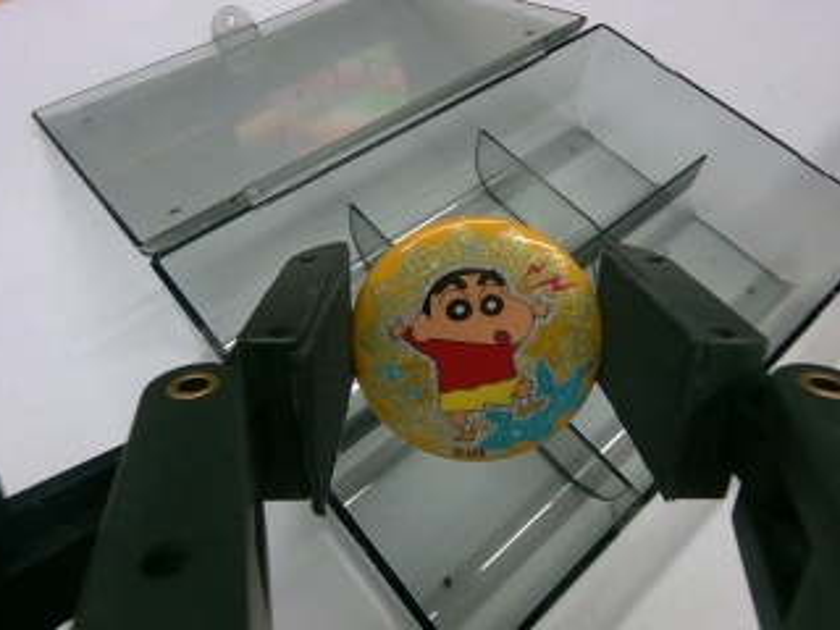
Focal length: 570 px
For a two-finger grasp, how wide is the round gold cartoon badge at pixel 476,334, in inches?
1.5
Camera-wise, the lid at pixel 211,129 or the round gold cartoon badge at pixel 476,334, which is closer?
round gold cartoon badge
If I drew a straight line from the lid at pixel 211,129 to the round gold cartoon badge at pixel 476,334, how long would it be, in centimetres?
18.9
